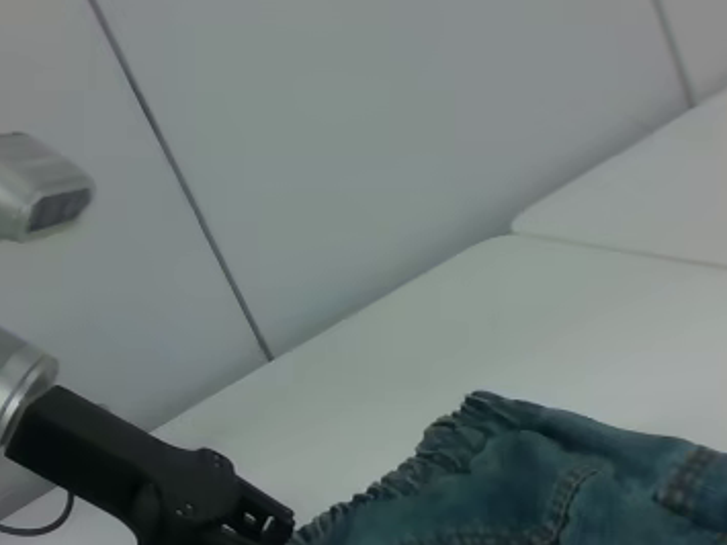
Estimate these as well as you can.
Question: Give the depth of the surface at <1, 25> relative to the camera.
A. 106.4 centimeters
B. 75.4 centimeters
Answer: B

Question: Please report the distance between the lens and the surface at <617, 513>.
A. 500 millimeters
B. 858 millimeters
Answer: A

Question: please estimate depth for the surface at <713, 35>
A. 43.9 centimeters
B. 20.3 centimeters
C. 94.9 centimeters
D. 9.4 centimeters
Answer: C

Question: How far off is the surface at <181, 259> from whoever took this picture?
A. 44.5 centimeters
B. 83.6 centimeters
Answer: B

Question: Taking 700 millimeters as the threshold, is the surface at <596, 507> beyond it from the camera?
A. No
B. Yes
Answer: A

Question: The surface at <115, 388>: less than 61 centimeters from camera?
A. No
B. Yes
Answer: A

